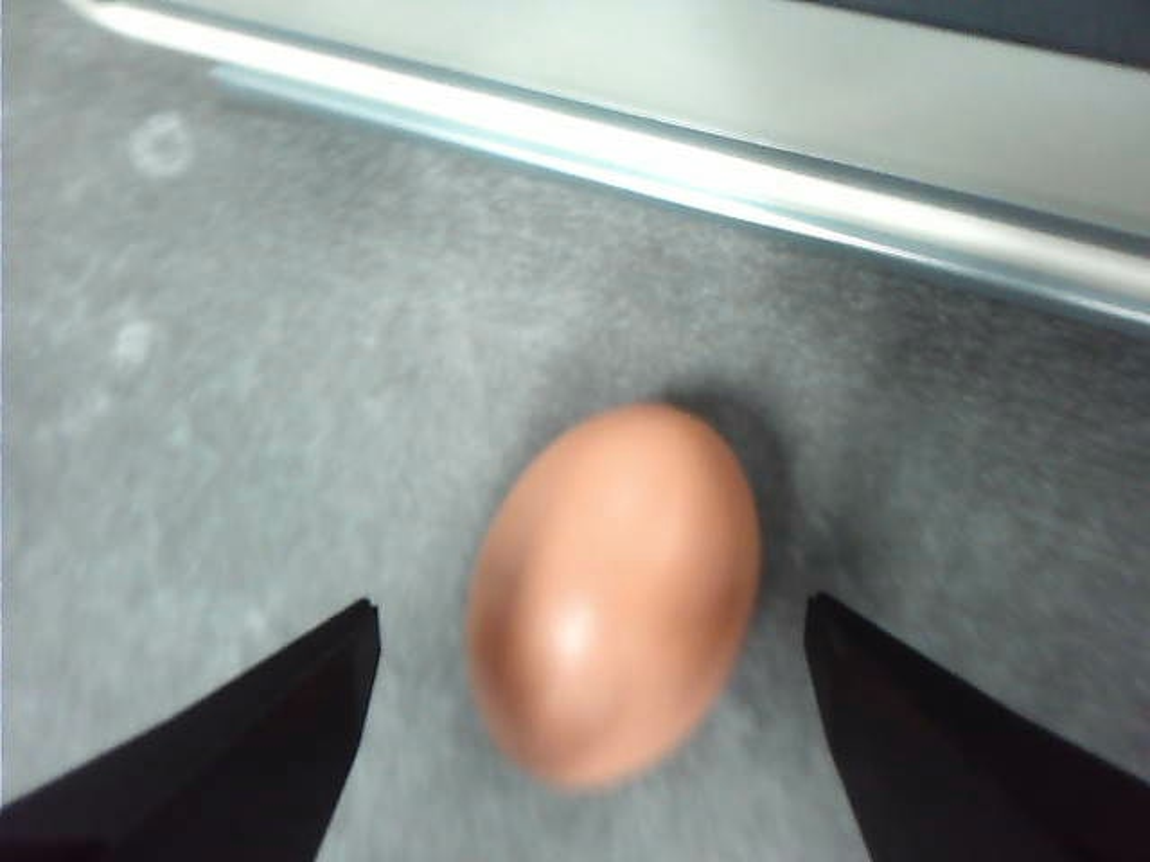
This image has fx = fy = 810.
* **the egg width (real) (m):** 0.043
